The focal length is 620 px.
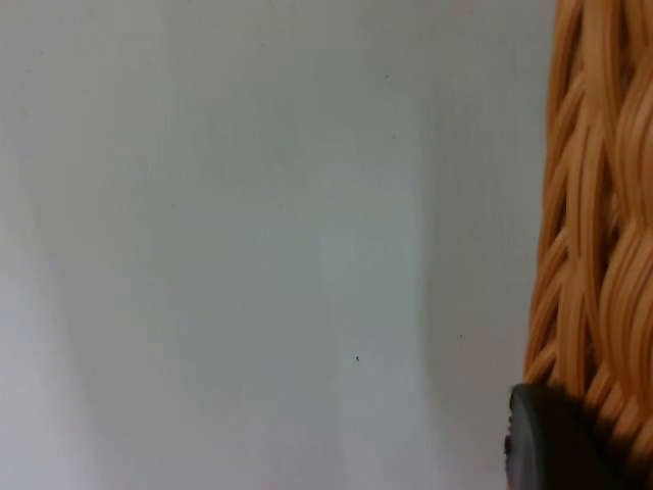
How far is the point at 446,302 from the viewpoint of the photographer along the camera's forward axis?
26.4 centimetres

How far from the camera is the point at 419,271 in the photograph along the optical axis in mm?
255

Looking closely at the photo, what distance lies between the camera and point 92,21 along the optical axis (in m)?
0.187

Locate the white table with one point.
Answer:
(256, 246)

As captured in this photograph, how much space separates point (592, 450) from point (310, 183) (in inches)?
5.47

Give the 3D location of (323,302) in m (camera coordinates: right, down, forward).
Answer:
(-0.003, 0.018, 0.240)

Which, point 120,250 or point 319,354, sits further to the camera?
point 319,354

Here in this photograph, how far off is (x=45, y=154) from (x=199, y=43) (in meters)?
0.059

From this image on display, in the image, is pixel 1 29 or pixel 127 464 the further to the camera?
pixel 127 464

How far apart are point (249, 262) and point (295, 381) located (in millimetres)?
52

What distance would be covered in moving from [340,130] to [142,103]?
0.225ft

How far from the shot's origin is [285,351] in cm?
23.9

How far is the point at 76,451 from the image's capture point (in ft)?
0.709

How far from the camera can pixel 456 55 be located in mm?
237

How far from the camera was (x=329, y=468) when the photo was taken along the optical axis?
0.260 meters

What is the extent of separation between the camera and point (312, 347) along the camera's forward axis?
24.3 centimetres

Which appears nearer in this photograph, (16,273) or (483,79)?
(16,273)

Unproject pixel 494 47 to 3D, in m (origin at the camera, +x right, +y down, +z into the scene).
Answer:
(0.063, -0.080, 0.243)
